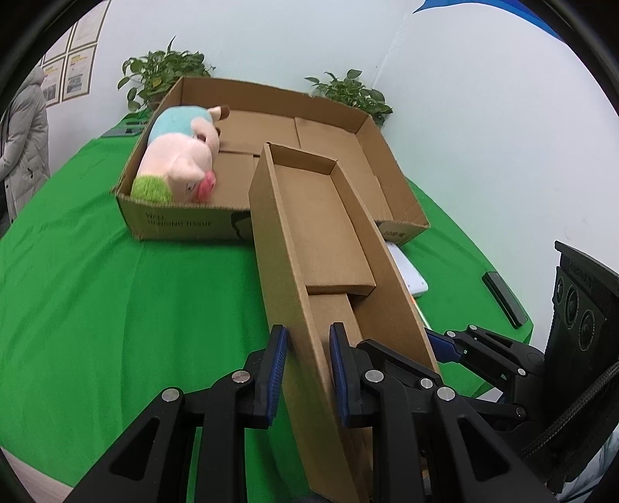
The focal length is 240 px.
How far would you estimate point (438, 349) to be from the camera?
140mm

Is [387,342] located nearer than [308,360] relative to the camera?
No

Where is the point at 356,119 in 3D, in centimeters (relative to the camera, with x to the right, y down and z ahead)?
(11.7, -37.4, 50.7)

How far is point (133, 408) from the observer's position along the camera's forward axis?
4.95 inches

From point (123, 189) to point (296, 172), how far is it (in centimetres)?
19.5

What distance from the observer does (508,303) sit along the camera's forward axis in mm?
408

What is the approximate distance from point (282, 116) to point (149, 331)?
50.8cm

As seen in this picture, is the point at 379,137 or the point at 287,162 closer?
the point at 287,162

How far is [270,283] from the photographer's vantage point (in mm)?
150

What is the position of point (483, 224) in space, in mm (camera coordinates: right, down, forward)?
(574, -142, 623)

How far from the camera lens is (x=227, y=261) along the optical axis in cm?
26.9

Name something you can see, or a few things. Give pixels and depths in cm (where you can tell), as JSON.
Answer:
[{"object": "big open box", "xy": [185, 224], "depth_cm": 24.1}, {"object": "plush pig", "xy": [182, 162], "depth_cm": 20.5}, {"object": "green table", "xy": [96, 290]}]

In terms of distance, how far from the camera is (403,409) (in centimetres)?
6.0

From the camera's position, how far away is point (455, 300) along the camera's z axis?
1.210 feet

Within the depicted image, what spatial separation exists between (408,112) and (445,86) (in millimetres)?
248

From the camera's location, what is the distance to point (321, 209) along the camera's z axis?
0.19m

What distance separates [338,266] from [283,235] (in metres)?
0.05

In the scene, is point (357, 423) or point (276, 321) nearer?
point (357, 423)
